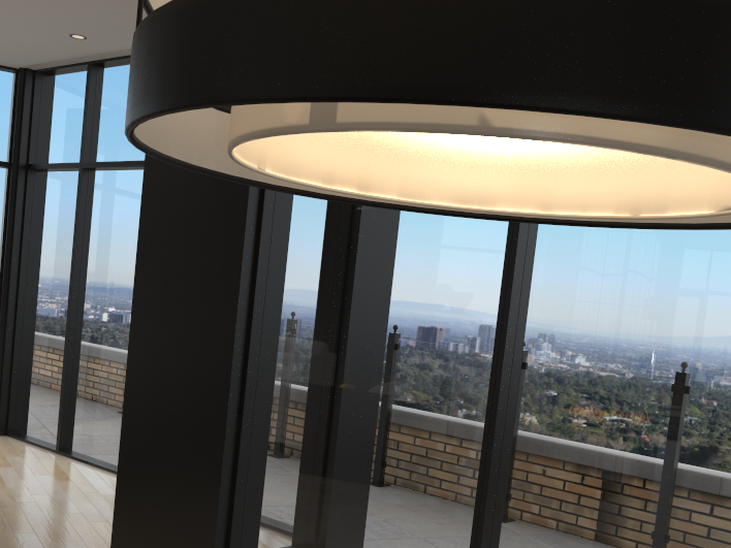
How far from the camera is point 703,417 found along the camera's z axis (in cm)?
242

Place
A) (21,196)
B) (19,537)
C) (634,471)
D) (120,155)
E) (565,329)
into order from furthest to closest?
(21,196), (120,155), (19,537), (565,329), (634,471)

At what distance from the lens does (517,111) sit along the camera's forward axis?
0.50 metres

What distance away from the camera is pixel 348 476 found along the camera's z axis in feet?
10.4

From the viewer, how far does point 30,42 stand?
236 inches

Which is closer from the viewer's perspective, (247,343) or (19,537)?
(247,343)

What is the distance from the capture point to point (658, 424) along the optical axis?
2.49 metres

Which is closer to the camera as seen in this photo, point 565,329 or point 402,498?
point 565,329

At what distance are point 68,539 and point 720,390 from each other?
10.5 feet

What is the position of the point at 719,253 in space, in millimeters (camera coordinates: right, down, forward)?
(923, -50, 2444)

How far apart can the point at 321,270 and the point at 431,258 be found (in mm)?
482

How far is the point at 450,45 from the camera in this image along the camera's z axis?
0.44 meters

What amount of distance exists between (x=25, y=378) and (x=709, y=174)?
6777 millimetres

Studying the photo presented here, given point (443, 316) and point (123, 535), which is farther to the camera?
point (123, 535)

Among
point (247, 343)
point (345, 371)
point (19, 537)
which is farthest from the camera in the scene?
point (19, 537)

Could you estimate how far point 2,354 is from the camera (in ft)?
22.0

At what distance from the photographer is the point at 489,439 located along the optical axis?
276cm

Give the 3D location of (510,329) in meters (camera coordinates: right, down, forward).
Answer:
(0.44, 0.17, 2.77)

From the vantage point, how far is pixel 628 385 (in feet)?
8.40

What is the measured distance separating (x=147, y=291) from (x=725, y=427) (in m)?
2.33

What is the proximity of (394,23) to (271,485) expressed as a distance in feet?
10.2

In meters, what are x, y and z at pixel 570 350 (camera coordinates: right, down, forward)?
(0.60, 0.22, 2.68)

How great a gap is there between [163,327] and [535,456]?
66.2 inches
